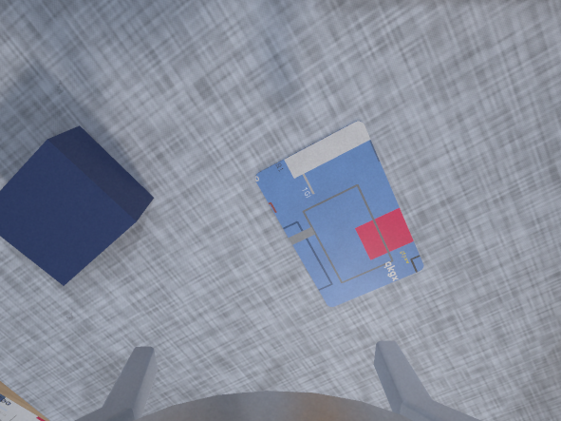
How much up or down, in tool terms, separates the jaws' aim from the card? No need to be exact.
In the gripper frame, the card's up/down displacement from the approach line is 2 centimetres up.
Is the block on the gripper's right or left side?
Horizontally, the block is offset from the gripper to the left.
is the card on the gripper's right side
Yes or no?
Yes
Are my fingertips within 30 centimetres of the spot at pixel <280, 59>? Yes or no?
Yes
does the gripper's pointing line pass within 4 centimetres of the spot at pixel <269, 79>
Yes or no?
No
up or down in the cam view to aim at the block
Judging by the wrist camera, the tool tip reaches alignment with the block by moving up.
